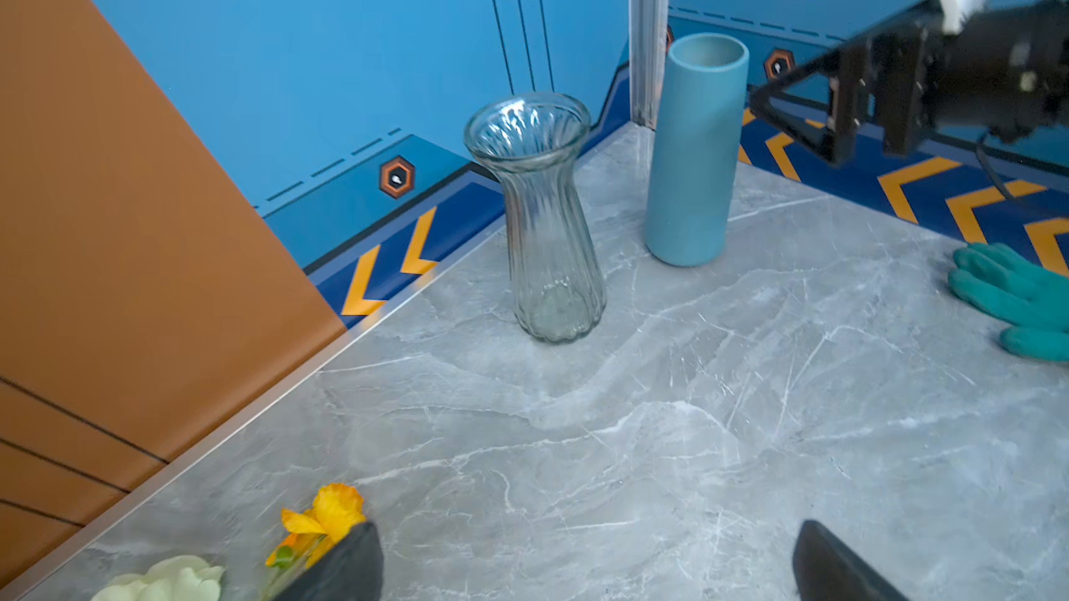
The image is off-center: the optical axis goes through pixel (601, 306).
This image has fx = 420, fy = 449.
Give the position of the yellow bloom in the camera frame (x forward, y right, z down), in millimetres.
(346, -209, 160)
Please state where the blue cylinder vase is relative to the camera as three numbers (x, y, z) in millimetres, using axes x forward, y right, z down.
(411, 103, -139)
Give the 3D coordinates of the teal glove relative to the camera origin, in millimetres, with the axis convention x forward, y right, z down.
(420, 468, 9)
